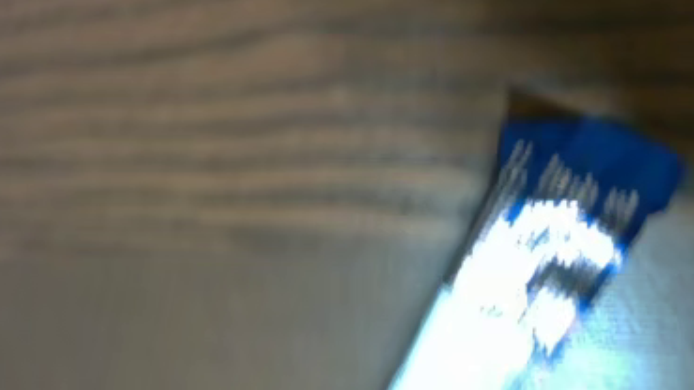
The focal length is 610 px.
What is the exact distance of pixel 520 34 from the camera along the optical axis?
0.134 metres

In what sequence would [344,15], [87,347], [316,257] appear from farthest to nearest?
[87,347]
[316,257]
[344,15]

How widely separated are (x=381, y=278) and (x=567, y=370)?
0.055m

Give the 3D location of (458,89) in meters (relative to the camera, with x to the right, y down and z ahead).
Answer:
(0.026, -0.025, 0.143)

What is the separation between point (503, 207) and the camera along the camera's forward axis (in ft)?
0.425

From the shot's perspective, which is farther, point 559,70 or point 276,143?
point 276,143

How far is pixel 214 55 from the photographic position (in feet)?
0.551

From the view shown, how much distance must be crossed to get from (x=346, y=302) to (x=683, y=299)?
0.088m

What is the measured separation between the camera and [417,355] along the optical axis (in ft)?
0.477

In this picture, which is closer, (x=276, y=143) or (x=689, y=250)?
(x=689, y=250)

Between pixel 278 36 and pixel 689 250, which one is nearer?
pixel 689 250

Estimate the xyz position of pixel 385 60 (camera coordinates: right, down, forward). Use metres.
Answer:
(0.010, -0.032, 0.149)

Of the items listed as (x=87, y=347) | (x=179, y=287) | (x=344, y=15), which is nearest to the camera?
(x=344, y=15)

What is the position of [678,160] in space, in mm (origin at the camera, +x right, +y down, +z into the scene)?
(72, -8, 125)

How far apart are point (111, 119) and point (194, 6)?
0.142ft

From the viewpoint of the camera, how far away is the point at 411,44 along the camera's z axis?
145mm

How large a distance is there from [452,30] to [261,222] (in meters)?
0.074

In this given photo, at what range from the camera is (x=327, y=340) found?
17.6 cm

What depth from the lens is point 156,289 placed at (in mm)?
197

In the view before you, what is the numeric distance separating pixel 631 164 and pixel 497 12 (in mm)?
45

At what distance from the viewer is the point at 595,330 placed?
14.3cm

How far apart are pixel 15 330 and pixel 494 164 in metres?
0.181

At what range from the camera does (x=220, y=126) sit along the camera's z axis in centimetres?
17.3
